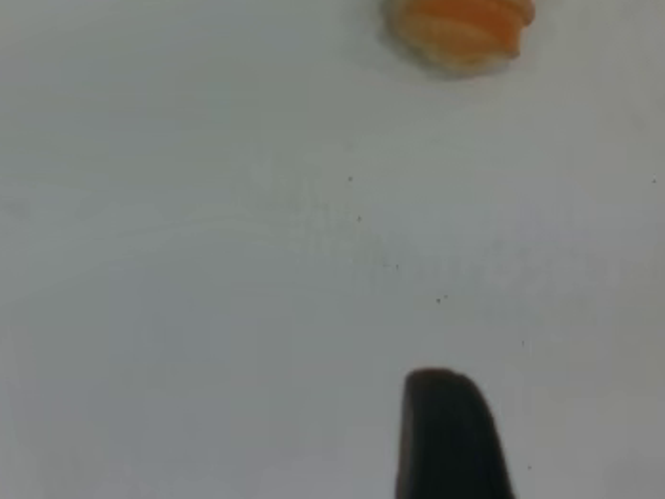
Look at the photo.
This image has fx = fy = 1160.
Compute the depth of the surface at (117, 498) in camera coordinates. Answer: About 44.2 cm
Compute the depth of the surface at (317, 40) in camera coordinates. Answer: About 49.8 cm
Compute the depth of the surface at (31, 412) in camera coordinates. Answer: About 44.8 cm
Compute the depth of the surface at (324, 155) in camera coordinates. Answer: About 48.5 cm
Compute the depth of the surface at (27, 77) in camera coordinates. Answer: About 48.5 cm
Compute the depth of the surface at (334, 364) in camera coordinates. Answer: About 46.1 cm
